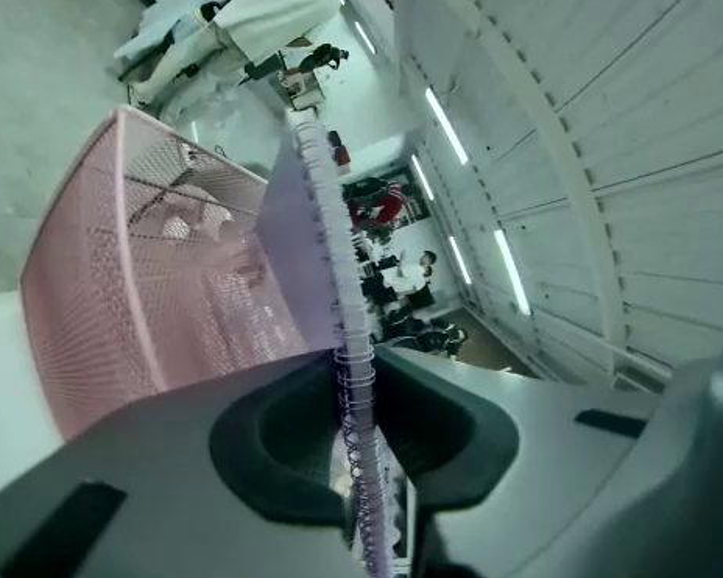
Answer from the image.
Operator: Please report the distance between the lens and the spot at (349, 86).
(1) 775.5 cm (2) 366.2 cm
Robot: (2) 366.2 cm
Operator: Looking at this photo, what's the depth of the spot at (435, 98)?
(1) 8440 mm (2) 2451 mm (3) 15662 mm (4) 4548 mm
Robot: (2) 2451 mm
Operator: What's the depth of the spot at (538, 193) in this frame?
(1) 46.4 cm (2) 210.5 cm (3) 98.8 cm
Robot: (2) 210.5 cm
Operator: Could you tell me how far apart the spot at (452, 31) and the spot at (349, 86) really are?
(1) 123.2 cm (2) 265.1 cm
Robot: (2) 265.1 cm
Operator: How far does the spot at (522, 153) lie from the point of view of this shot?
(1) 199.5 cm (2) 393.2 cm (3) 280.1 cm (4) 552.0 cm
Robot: (1) 199.5 cm
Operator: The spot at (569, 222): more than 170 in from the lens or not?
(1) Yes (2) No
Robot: (2) No
